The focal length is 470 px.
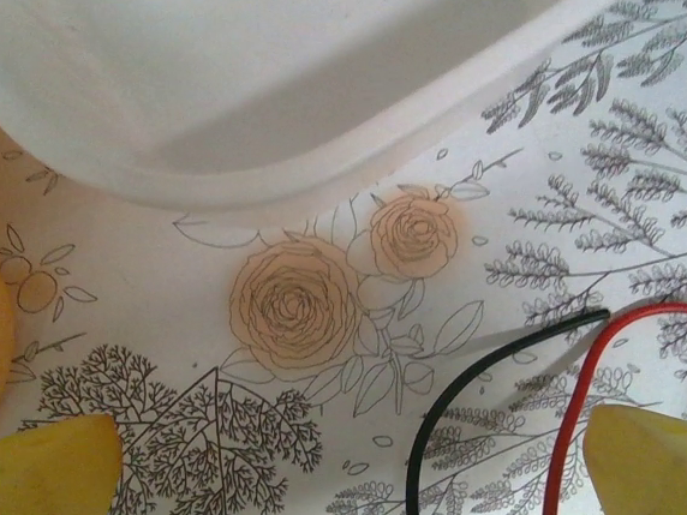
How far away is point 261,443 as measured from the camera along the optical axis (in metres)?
0.131

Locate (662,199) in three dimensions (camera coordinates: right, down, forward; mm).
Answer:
(100, -18, 146)

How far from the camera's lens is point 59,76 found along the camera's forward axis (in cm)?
14.2

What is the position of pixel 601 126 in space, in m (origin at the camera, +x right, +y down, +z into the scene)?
(0.083, -0.042, 0.150)

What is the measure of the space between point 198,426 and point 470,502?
0.079 metres

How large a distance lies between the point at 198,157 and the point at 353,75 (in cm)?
5.6

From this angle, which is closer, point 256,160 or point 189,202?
point 189,202

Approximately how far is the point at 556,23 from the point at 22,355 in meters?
0.159

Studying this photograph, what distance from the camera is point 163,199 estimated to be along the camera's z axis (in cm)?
7.7

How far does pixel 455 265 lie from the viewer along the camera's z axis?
0.141 meters

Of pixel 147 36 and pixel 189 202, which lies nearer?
pixel 189 202

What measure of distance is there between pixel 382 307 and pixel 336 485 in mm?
52

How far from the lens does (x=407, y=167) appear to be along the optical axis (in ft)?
0.483

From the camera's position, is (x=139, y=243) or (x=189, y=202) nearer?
(x=189, y=202)

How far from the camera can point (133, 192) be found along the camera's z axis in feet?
0.252

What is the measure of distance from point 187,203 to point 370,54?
0.099m

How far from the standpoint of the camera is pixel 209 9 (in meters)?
0.154

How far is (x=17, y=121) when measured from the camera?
78 mm

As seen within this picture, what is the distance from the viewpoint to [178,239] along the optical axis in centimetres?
14.2

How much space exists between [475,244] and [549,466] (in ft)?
0.217

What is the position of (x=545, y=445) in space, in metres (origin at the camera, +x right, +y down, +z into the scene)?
(0.058, 0.054, 0.132)
